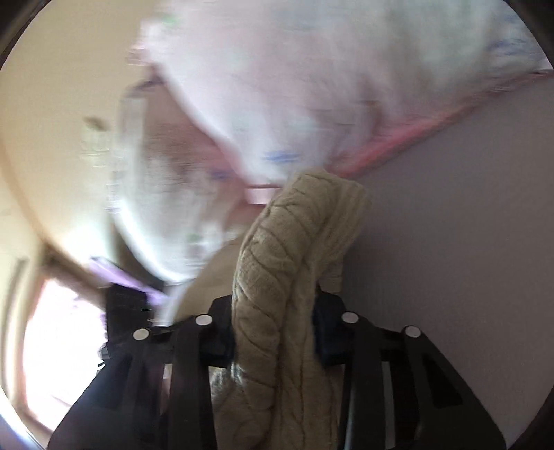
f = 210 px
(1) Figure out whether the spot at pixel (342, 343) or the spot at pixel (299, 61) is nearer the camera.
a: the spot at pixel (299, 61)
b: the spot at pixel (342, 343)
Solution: b
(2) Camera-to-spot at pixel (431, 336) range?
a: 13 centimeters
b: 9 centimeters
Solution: b
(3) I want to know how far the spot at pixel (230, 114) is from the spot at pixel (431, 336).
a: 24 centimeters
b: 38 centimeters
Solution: a
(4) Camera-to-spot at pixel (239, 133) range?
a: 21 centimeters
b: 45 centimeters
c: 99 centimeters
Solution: a
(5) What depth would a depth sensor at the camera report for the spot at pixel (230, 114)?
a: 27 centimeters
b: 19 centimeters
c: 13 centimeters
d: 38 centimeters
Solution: b
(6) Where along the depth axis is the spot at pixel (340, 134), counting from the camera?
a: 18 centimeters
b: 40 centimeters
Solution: a
